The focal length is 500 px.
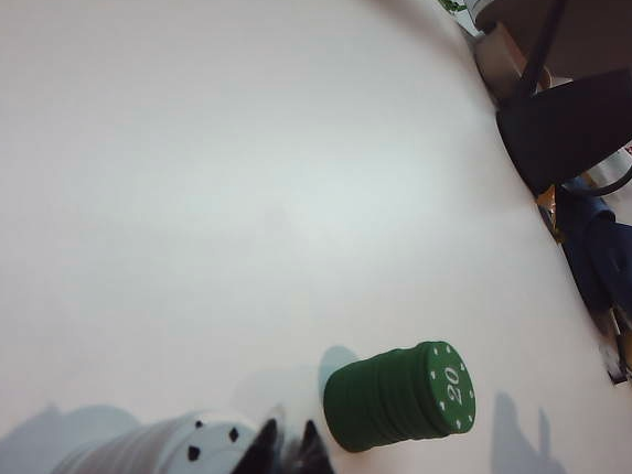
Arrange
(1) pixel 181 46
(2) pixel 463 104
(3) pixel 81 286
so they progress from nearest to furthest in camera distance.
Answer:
(3) pixel 81 286 < (1) pixel 181 46 < (2) pixel 463 104

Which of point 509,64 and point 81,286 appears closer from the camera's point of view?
point 81,286

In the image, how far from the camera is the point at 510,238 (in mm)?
559

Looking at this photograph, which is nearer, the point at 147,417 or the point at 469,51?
the point at 147,417

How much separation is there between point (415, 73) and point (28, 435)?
475 mm

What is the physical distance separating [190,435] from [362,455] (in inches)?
5.66

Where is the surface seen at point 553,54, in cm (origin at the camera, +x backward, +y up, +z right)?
(-85.7, 31.6, 41.0)

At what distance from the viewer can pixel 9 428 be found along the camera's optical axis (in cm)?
13.5

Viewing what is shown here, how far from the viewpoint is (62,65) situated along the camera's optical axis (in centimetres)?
19.1

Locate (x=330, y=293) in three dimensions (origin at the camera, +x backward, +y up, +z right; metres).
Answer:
(-0.264, -0.030, 0.008)

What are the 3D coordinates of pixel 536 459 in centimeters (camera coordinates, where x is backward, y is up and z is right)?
(-38.8, -17.5, 17.4)

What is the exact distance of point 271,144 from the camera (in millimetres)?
274

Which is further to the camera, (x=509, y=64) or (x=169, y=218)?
(x=509, y=64)

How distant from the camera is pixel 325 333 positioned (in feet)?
0.817

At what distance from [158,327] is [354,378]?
9.1cm

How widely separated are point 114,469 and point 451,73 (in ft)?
2.014

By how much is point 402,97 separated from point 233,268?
0.304 meters

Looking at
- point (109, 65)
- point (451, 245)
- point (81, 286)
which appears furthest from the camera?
point (451, 245)

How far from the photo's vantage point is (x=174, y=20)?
25.1 cm

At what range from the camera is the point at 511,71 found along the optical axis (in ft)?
2.426

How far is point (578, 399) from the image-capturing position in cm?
53.4

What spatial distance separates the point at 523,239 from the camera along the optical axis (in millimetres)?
605

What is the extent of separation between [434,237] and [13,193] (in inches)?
11.95
